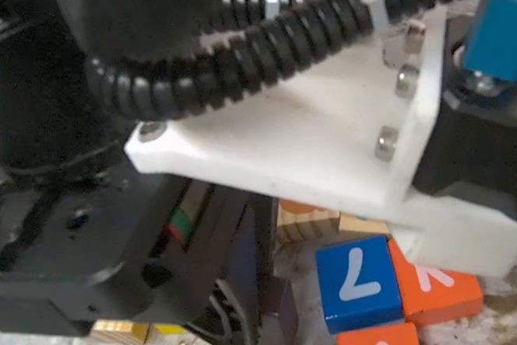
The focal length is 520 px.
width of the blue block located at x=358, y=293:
29 millimeters
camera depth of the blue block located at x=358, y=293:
199 millimeters
